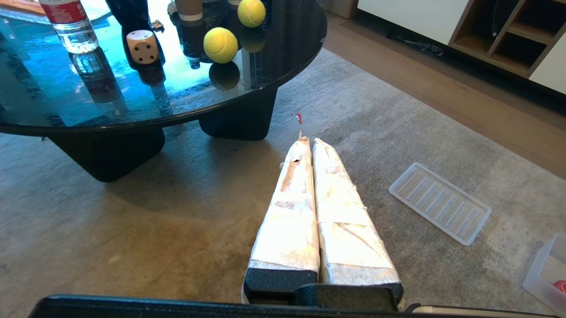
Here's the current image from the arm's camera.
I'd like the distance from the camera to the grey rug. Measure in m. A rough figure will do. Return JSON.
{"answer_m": 0.78}
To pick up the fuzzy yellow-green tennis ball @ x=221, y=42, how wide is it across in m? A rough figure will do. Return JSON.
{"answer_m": 0.06}
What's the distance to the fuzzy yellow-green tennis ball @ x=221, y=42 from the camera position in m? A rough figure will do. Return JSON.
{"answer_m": 0.54}
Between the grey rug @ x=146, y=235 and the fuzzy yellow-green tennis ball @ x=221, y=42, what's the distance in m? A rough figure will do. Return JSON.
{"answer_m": 0.56}
